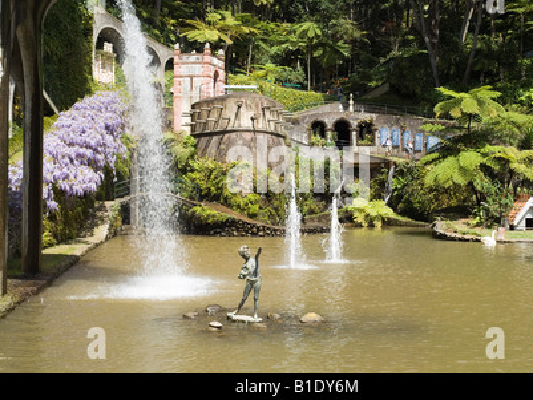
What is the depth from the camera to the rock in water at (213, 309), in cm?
1172.7
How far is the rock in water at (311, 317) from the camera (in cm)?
1112.5
